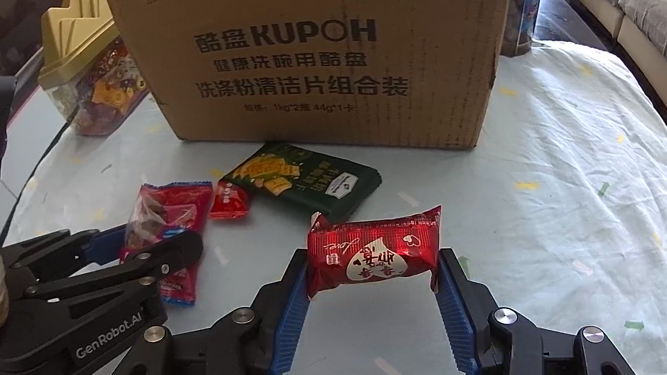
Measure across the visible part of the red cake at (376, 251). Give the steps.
Real size ~ 4.6 cm
Endpoints: (307, 258), (438, 245)
Apparent size = sqrt((438 - 307)**2 + (258 - 245)**2) = 132 px
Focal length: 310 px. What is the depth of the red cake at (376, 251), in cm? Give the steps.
Distance = focal length * real size / apparent size = 310 * 4.6 / 132 = 10.8 cm
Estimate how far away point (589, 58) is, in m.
0.256
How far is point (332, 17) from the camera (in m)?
0.131
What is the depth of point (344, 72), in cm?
15.7
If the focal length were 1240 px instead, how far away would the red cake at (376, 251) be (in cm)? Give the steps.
Distance = focal length * real size / apparent size = 1240 * 4.6 / 132 = 43.2 cm
